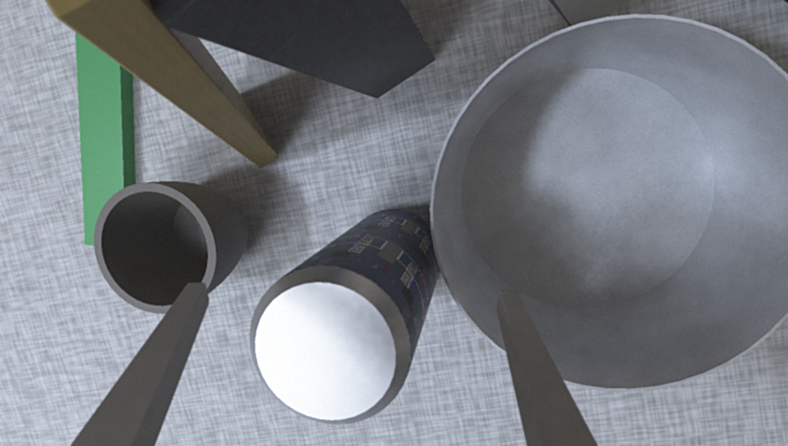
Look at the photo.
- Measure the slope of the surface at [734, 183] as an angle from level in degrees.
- 78 degrees
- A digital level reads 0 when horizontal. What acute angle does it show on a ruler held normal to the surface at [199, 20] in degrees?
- 0 degrees
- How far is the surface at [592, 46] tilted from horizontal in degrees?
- 82 degrees
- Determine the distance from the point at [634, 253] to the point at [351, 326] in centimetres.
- 17 cm
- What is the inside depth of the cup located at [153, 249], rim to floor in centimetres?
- 5 cm
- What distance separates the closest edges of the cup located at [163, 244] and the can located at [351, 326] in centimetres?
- 5 cm
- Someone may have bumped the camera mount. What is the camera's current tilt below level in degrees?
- 76 degrees
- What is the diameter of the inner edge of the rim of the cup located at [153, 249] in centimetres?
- 6 cm
